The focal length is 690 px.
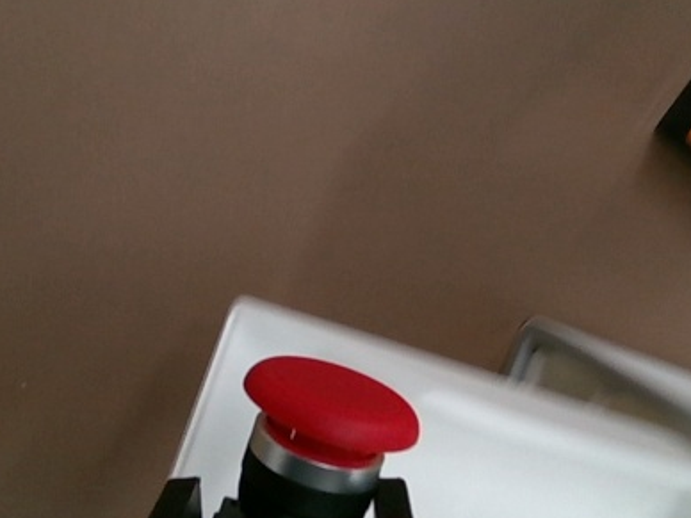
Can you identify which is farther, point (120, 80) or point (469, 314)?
point (469, 314)

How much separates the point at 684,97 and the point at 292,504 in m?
0.381

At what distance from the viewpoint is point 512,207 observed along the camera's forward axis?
41.5 cm

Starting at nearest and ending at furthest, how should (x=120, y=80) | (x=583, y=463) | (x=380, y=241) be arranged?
(x=583, y=463), (x=120, y=80), (x=380, y=241)

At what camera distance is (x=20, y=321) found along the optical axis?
37.2 centimetres

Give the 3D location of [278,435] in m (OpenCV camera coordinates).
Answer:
(-0.014, 0.037, 0.143)

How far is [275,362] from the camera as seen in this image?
15.5 cm

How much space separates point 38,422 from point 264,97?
0.224m

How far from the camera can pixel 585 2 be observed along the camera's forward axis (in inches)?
15.58

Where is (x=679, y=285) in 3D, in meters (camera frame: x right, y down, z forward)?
(0.217, 0.017, 0.451)

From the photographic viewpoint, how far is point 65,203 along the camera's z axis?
36.3 cm

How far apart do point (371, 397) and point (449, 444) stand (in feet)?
0.602

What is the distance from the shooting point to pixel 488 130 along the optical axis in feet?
1.317

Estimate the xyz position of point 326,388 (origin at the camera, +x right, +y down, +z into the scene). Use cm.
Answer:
(-0.4, 2.8, 15.0)

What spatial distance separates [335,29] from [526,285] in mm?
192

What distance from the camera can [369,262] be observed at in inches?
15.93

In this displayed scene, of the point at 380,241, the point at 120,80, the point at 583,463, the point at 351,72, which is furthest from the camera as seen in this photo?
the point at 380,241

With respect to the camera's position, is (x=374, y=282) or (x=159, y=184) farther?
(x=374, y=282)

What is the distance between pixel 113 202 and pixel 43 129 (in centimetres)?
5.1

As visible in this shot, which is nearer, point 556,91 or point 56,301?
point 56,301

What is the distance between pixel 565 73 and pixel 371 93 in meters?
0.117

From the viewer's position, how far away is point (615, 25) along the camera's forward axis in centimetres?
40.3

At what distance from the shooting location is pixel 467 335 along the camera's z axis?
16.87 inches
